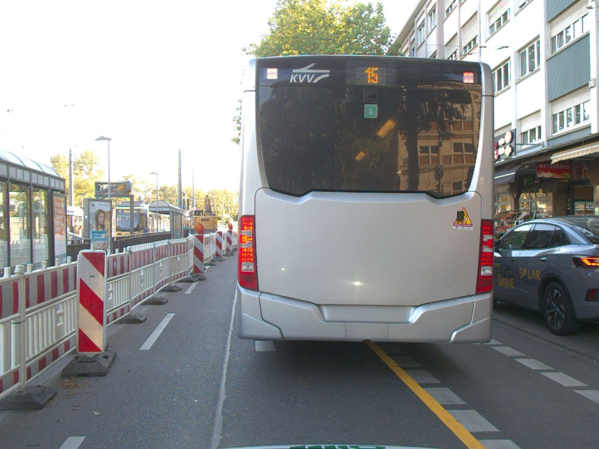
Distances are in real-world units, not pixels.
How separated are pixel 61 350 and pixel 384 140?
12.7 feet

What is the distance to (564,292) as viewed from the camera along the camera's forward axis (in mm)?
8318

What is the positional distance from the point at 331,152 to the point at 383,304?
57.4 inches

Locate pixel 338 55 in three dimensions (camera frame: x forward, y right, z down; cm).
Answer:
(582, 38, -155)

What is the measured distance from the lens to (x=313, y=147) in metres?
5.70

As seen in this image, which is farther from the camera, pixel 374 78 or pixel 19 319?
pixel 374 78

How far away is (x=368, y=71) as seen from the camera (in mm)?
5788

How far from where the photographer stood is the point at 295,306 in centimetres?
570

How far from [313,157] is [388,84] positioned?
0.99 meters

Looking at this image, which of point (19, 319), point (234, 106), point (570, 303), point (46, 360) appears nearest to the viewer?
point (19, 319)

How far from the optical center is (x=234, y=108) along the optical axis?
4621cm

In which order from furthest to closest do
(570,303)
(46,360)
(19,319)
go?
1. (570,303)
2. (46,360)
3. (19,319)

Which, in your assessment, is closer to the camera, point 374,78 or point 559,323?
point 374,78

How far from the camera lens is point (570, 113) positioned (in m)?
21.3

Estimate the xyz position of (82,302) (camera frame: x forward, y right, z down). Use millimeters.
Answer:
(6338, -2264, 780)

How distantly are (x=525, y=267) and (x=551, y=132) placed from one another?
14.6m

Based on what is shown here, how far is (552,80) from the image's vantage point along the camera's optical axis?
2193 cm

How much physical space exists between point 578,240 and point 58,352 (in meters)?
6.71

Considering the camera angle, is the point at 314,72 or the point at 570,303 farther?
the point at 570,303

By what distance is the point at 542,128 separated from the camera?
22.5 metres

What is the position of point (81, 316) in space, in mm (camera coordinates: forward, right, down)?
(6363, -2279, 923)

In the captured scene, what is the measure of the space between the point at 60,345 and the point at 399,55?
4375mm

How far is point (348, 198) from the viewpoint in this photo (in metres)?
5.69
